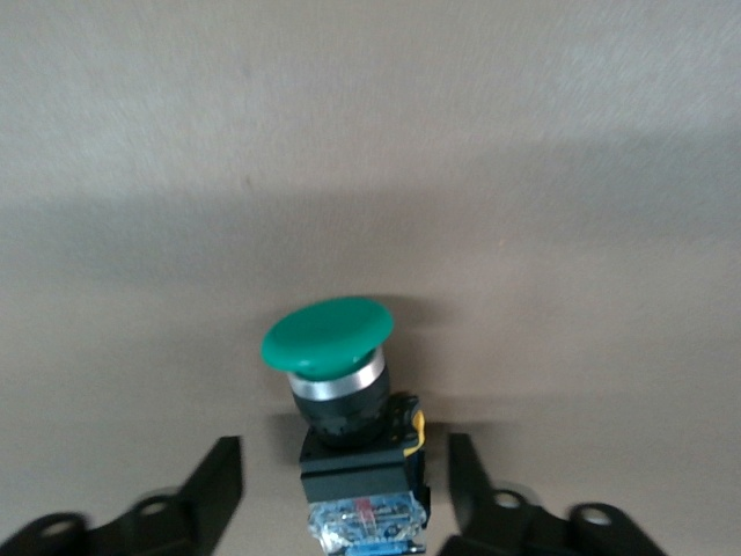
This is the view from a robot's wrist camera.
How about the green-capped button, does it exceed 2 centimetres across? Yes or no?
Yes
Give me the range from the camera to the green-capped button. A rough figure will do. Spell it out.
Twelve centimetres
